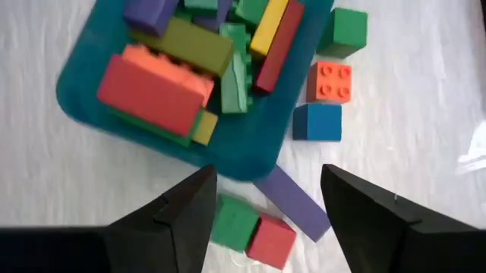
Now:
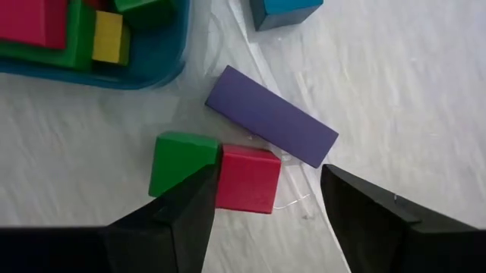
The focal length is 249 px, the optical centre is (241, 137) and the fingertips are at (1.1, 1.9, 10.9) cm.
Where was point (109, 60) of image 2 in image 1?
[202, 142]
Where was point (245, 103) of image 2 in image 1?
[279, 189]
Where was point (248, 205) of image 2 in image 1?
[269, 260]
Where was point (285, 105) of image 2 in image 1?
[301, 193]
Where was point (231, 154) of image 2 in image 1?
[267, 223]
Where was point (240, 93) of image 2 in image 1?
[277, 182]
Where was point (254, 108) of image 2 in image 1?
[283, 193]
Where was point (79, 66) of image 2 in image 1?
[188, 145]
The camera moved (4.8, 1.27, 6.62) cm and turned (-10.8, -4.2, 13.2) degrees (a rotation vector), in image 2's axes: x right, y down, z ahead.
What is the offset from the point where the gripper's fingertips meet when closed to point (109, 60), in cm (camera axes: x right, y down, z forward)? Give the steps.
In image 1: (202, 142)
Lens distortion: small
With the camera's turn undone = (202, 142) rotated by (10.8, 4.2, -13.2) degrees = (217, 102)
Shift in x = 217 − 109 = 108 px
Pixels from centre = 217 − 241 = -24 px
Depth = (focal length × move right − pixels from centre × move ahead) ÷ shift = (249 × 4.8 − (-24) × 6.62) ÷ 108 = (1195.2 − (-158.88)) ÷ 108 = 1354.08 ÷ 108 = 12.5 cm
Right of the camera = (x − centre x) × depth ÷ focal length = (109 − 241) × 12.5 ÷ 249 = -6.6 cm
Down from the camera = (y − centre y) × depth ÷ focal length = (60 − 137) × 12.5 ÷ 249 = -3.9 cm
Offset = (right, down, depth) − fingertips = (-6.6, -3.9, 12.5) − (1.1, 1.9, 10.9) = (-7.7, -5.8, 1.6) cm
Is that point where the fingertips would close? no
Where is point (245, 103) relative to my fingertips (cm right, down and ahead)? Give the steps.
In image 1: (279, 189)
Lens distortion: small
With the camera's turn undone = (279, 189) rotated by (10.8, 4.2, -13.2) degrees = (303, 130)
Shift in x = 303 − 245 = 58 px
Pixels from centre = 303 − 241 = 62 px
Depth = (focal length × move right − pixels from centre × move ahead) ÷ shift = (249 × 4.8 − 62 × 6.62) ÷ 58 = (1195.2 − 410.44) ÷ 58 = 784.76 ÷ 58 = 13.5 cm
Right of the camera = (x − centre x) × depth ÷ focal length = (245 − 241) × 13.5 ÷ 249 = 0.2 cm
Down from the camera = (y − centre y) × depth ÷ focal length = (103 − 137) × 13.5 ÷ 249 = -1.8 cm
Offset = (right, down, depth) − fingertips = (0.2, -1.8, 13.5) − (1.1, 1.9, 10.9) = (-0.9, -3.7, 2.6) cm
Is that point where the fingertips would close? no
